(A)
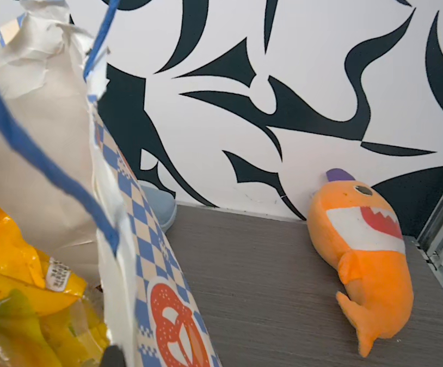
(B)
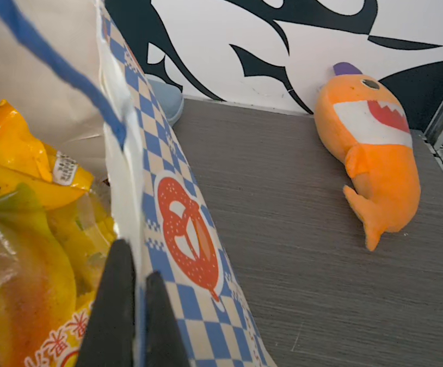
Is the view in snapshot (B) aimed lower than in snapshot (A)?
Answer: Yes.
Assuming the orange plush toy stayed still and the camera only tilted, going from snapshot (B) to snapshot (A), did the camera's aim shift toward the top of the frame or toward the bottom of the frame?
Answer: Toward the top of the frame.
